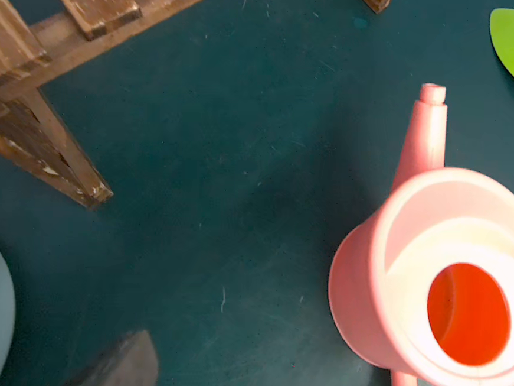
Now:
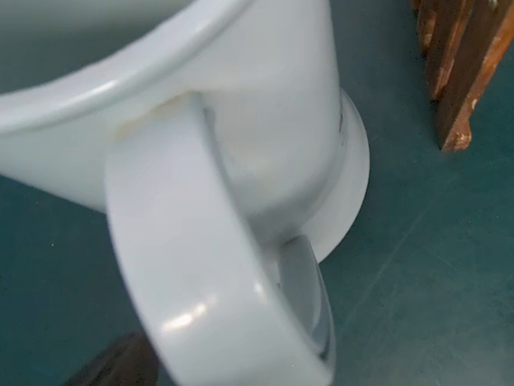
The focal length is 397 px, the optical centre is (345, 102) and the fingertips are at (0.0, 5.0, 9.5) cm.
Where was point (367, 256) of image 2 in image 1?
[51, 353]
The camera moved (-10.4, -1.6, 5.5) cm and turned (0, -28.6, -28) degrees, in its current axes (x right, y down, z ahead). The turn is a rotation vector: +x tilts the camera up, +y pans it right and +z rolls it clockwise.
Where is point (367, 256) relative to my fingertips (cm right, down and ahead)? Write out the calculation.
Same point in image 1: (51, 353)
Lens distortion: small
Without the rotation = (51, 353) rotated by (0, 28.6, 28) degrees = (225, 207)
Parallax in x = 225 - 367 = -142 px
Pixels from centre = 225 - 345 = -120 px
Depth = (focal length * move right - pixels from centre * move ahead) / parallax = (397 * (-10.4) - (-120) * 5.5) / (-142) = (-4128.8 - (-660)) / (-142) = -3468.8 / (-142) = 24.4 cm
Right of the camera ≈ 1.4 cm
Down from the camera ≈ 8.8 cm
From the fingertips = (right, down, depth) - fingertips = (1.4, 8.8, 24.4) - (0.0, 5.0, 9.5) = (1.4, 3.8, 14.9) cm
Between the fingers? no
